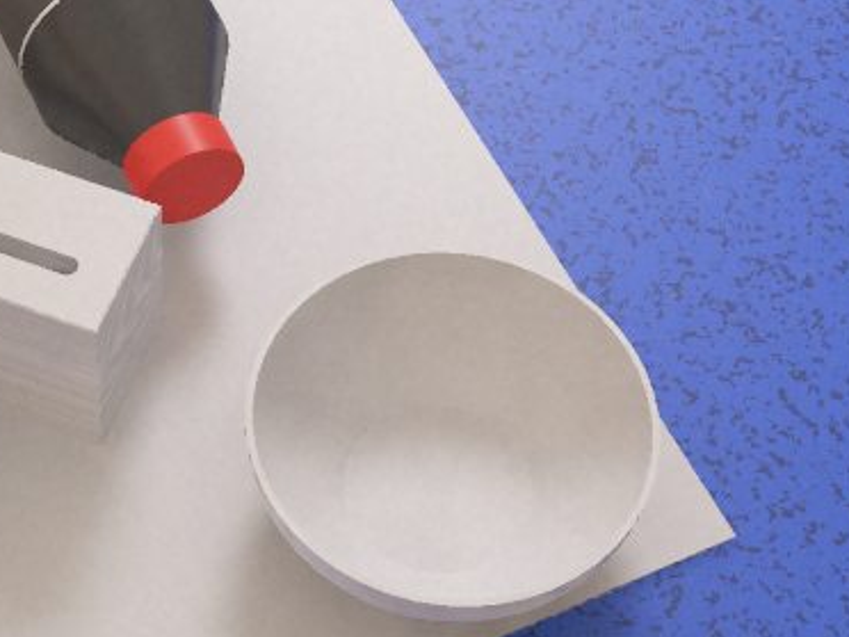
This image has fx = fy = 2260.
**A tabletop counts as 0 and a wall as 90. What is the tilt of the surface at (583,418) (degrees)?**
47°

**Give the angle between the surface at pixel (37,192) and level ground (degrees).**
0°

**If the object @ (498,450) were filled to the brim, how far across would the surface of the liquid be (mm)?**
98 mm

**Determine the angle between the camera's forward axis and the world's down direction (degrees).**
33°

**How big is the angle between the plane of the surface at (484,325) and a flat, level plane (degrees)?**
52°

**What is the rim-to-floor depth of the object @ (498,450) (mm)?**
36 mm

